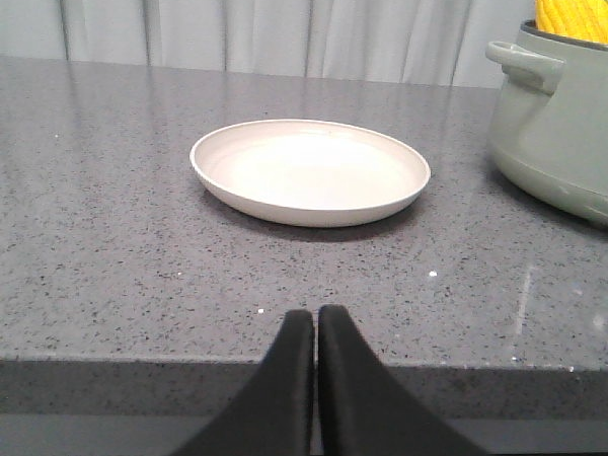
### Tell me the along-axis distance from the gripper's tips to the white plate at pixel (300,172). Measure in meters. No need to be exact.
0.32

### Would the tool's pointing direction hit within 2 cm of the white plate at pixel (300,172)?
no

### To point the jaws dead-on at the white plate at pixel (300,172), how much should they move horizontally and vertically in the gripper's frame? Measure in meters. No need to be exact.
0.01 to the left, 0.06 down

